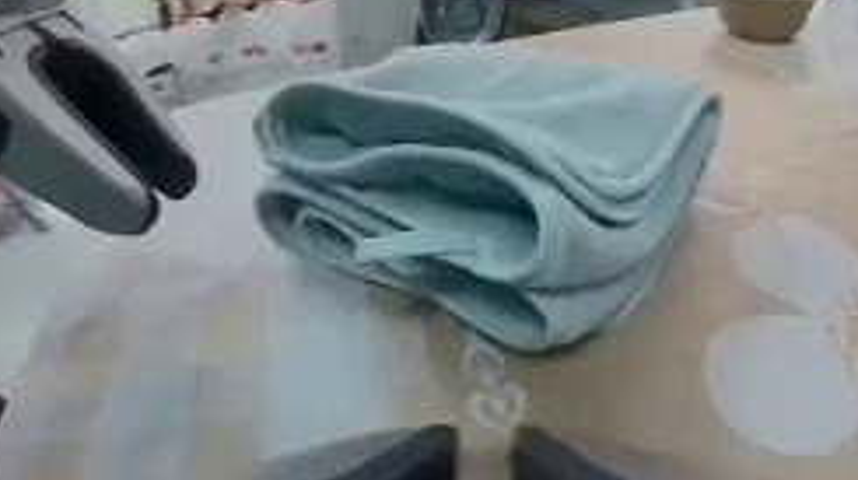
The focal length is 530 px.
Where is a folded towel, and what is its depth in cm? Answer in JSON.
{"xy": [495, 187], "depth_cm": 17.4}
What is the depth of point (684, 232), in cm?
24.5
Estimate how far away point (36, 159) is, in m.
0.167
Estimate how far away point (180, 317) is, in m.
0.217
